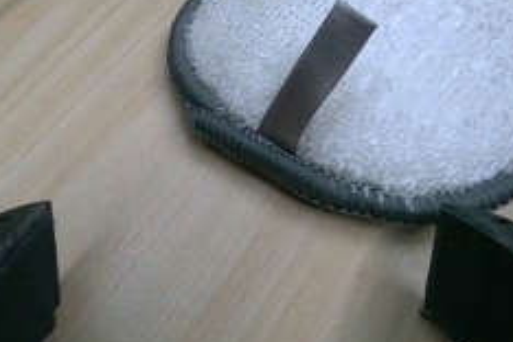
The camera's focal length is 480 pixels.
Query: Would moving the grey loop strap at 345,31 leftward in the camera view bring it horizontally closer to the white sponge at 422,126?
Result: no
Query: If the grey loop strap at 345,31 should be pushed toward the white sponge at 422,126, do the fingers go on its left or right side in the camera image?
Result: left
Query: After turning the picture upside down, would the white sponge at 422,126 end up nearer the bottom edge than the grey loop strap at 345,31?
Result: no
